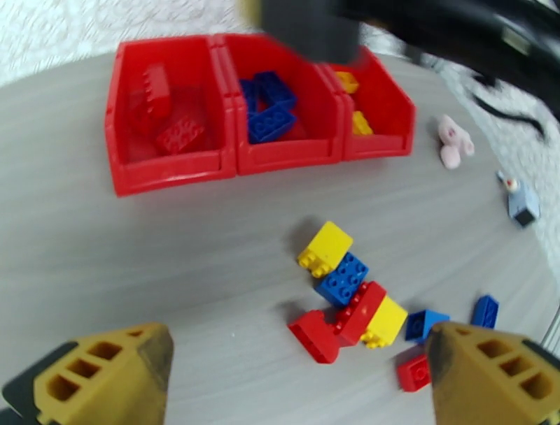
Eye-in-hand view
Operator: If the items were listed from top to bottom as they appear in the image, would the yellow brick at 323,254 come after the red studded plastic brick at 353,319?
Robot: no
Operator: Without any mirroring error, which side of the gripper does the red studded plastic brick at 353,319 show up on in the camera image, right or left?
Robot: right
